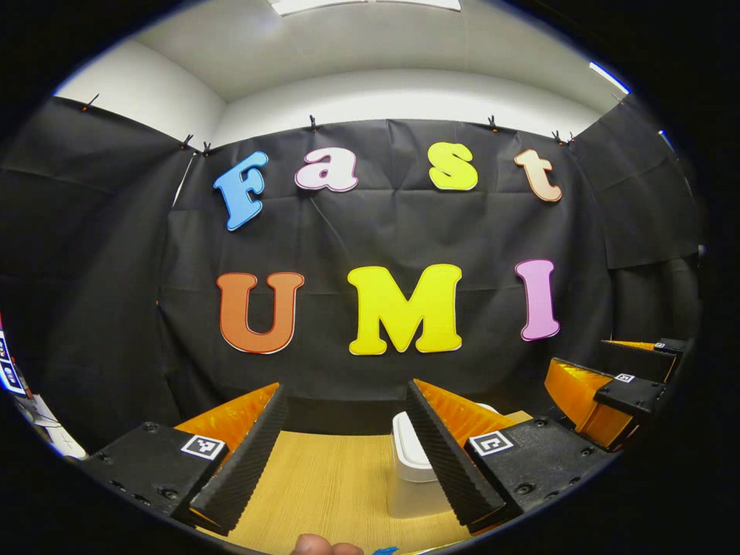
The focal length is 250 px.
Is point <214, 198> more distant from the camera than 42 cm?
Yes
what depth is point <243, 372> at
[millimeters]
574 mm
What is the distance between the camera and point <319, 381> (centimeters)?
57.5 cm
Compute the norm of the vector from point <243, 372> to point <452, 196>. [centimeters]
87.5 cm
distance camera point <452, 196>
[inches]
28.3 in
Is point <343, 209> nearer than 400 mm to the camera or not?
No
